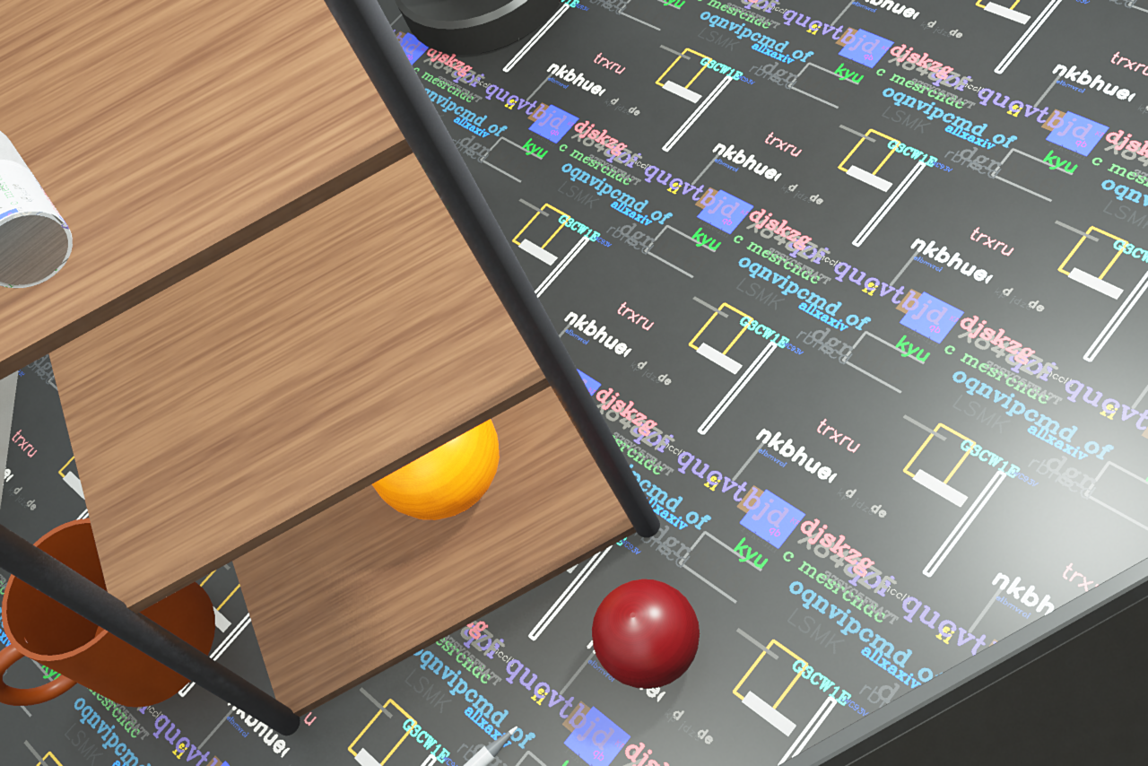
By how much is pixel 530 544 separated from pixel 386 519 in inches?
3.77

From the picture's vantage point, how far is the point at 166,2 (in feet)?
1.79

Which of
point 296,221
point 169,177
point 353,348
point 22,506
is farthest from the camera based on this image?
point 22,506

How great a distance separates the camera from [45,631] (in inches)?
30.59

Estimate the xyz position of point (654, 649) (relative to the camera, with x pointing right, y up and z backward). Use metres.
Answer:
(0.041, -0.135, -0.671)

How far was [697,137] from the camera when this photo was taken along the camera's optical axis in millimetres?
894

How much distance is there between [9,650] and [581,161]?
47.2 centimetres

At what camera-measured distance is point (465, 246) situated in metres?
0.67

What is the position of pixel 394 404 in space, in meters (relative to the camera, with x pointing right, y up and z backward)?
(-0.085, -0.010, -0.629)

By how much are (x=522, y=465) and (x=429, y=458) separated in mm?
78

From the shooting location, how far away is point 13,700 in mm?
769

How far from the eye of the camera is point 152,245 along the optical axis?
18.85 inches

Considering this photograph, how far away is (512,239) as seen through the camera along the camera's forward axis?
0.90m

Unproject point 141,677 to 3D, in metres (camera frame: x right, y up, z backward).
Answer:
(-0.248, -0.169, -0.763)

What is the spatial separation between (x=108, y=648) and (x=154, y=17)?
0.36 meters

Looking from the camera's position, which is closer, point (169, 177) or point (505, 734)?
point (169, 177)

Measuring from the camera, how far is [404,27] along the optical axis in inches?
40.52

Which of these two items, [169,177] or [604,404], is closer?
[169,177]

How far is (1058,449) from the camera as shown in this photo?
2.352 feet

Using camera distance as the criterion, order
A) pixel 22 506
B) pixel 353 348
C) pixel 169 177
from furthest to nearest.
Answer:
1. pixel 22 506
2. pixel 353 348
3. pixel 169 177

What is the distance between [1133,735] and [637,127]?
535mm

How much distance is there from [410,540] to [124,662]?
173mm

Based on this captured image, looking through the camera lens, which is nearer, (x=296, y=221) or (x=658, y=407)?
(x=296, y=221)
